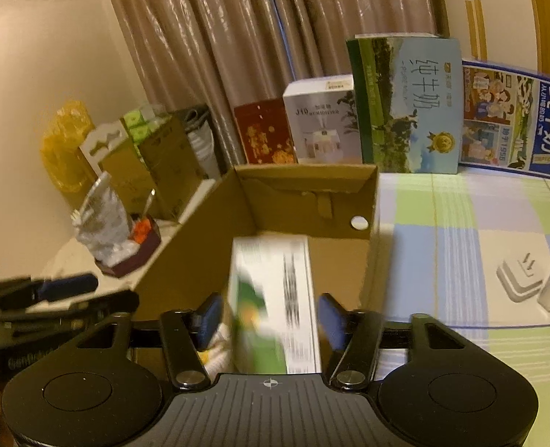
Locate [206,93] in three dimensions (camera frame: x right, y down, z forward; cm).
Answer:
(-40.1, -76.9, 145.2)

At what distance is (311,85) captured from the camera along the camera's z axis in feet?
1.575

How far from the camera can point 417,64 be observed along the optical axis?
357 mm

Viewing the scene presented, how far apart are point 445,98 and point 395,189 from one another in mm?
201

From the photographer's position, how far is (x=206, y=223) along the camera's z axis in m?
0.358

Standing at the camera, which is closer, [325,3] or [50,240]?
[325,3]

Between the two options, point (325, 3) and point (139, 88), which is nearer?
point (325, 3)

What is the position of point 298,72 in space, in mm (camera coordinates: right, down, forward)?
(124, -774, 1244)

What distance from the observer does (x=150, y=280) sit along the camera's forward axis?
27.2 centimetres

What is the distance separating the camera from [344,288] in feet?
1.147

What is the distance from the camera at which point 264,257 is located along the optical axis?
14.9cm

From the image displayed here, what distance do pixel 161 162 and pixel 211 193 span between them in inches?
34.87

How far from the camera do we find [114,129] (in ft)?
4.123

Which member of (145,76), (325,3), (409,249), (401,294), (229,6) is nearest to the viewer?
(401,294)

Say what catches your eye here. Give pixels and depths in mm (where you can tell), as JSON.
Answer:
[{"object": "open cardboard box", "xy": [371, 203]}, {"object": "checked bench", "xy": [453, 236], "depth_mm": 361}, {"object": "blurred green-and-white carton", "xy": [276, 302], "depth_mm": 130}]

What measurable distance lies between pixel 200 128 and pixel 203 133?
0.042 m

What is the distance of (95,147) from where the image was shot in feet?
3.750

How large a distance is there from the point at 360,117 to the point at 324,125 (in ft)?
0.239
